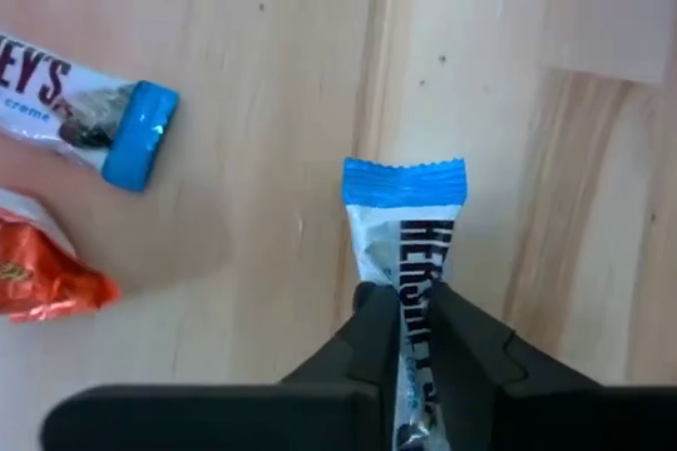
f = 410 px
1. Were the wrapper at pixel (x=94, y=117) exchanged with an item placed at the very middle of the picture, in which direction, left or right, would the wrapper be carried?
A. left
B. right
B.
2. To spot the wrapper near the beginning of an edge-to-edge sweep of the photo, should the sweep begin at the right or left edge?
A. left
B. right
A.
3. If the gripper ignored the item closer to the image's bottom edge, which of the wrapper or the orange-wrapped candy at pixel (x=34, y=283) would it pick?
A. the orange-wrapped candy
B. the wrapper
B.
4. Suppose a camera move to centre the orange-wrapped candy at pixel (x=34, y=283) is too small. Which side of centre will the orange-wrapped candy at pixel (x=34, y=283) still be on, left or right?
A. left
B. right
A.
